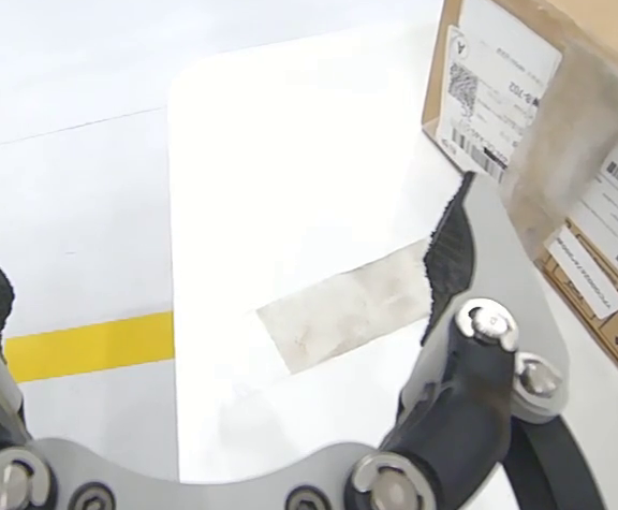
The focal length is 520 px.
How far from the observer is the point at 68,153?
1.233 m

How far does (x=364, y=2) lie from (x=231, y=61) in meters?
1.180

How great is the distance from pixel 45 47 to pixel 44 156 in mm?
489

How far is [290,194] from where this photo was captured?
40.0cm

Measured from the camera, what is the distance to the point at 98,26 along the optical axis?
1.491m

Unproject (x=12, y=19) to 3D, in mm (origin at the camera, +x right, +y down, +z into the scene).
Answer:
(-1031, -812, 1538)

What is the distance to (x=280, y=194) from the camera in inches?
15.75

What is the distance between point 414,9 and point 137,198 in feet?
3.129

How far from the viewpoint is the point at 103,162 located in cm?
121.0

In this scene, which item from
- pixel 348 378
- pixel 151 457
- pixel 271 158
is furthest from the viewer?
pixel 151 457

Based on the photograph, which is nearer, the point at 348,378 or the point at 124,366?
the point at 348,378

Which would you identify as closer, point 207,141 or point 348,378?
point 348,378

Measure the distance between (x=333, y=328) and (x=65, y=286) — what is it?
88.9 cm

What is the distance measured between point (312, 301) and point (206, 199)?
11.3 cm

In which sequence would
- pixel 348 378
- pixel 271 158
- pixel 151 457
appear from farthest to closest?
1. pixel 151 457
2. pixel 271 158
3. pixel 348 378

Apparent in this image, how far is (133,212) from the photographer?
114.3cm

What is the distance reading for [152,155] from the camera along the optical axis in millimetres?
1216

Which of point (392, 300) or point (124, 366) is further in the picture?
point (124, 366)

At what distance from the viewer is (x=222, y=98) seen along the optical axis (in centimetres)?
45.1

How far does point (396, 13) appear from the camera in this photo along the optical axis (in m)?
1.447

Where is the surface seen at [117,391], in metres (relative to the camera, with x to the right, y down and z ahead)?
(-0.358, 0.260, 0.976)

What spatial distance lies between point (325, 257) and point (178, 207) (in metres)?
0.116

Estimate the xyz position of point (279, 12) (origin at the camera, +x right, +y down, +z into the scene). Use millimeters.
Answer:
(-74, -727, 1477)
